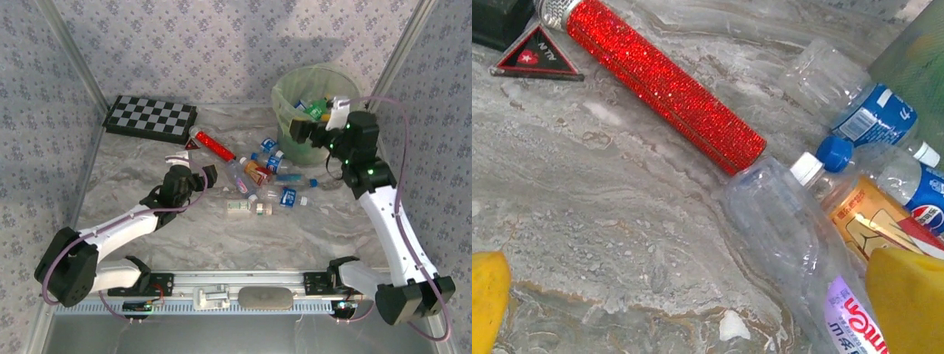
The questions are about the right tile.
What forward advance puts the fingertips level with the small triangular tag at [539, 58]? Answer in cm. 21.1 centimeters.
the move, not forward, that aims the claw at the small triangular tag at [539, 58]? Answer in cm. Left by 11.7 centimeters, then up by 0.6 centimeters.
